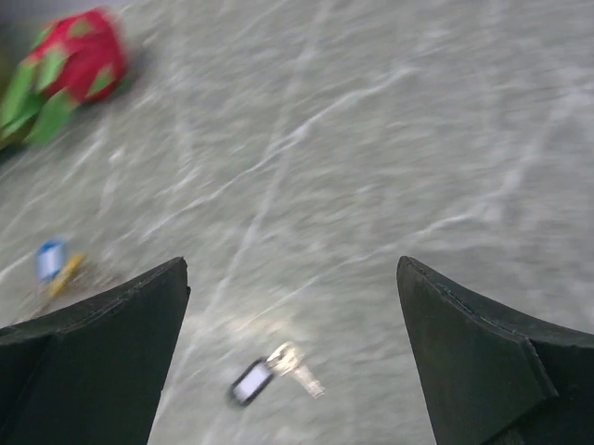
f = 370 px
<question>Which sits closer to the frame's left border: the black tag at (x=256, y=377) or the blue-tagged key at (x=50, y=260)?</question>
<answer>the blue-tagged key</answer>
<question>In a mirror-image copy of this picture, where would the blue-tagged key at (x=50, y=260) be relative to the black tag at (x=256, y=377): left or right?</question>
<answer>right</answer>
